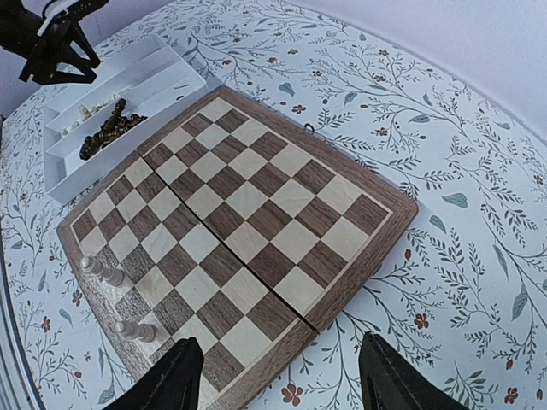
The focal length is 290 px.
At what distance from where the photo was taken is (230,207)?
26.7 cm

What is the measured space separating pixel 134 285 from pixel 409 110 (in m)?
0.372

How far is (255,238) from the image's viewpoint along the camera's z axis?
24.8 centimetres

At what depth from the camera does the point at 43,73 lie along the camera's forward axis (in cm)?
26.2

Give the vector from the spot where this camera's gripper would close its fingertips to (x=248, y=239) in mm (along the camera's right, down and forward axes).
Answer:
(-24, -21, 156)

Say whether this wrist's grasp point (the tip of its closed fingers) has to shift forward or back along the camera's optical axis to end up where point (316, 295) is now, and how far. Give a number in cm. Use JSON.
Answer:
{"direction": "forward", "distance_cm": 12.4}

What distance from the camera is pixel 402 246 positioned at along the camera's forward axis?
0.253 metres

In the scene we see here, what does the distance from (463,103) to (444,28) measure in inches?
5.10

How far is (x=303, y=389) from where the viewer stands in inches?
8.03

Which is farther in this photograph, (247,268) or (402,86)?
(402,86)

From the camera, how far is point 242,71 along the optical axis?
1.353ft

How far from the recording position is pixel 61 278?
10.98 inches

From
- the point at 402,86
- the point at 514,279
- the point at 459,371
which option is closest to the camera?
the point at 459,371

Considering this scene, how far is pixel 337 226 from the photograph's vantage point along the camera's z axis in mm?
245

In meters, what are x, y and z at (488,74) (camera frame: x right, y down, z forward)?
(0.323, -0.194, 0.329)

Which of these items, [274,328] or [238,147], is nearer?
[274,328]

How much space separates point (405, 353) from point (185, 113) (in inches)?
13.90

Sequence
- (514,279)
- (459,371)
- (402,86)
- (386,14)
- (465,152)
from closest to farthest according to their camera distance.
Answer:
(459,371)
(514,279)
(465,152)
(402,86)
(386,14)

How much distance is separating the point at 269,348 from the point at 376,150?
0.232 metres

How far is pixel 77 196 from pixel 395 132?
1.377 ft

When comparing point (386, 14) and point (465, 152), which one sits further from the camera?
point (386, 14)

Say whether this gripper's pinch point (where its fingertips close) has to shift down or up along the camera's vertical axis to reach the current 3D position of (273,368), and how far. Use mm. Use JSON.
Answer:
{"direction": "down", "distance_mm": 72}

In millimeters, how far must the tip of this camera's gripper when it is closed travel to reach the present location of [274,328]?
124

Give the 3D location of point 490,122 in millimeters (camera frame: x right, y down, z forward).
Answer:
(294, -109, 312)

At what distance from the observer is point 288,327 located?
208 mm

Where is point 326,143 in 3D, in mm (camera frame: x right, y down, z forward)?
(52, -60, 291)

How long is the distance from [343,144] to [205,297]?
0.711ft
